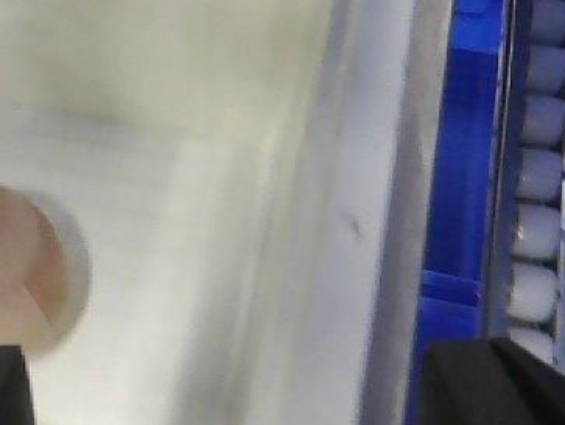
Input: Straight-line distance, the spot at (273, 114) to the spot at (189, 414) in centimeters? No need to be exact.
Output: 14
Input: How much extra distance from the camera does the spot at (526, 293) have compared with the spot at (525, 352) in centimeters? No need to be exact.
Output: 30
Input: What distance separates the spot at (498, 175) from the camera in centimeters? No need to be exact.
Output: 45
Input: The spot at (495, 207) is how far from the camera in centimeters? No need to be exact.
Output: 43
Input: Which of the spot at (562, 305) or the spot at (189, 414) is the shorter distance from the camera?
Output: spot at (189, 414)
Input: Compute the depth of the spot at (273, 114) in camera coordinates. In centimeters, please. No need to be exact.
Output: 36
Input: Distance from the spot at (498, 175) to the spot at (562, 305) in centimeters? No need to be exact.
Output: 8
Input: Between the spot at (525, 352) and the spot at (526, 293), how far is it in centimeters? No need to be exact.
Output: 32
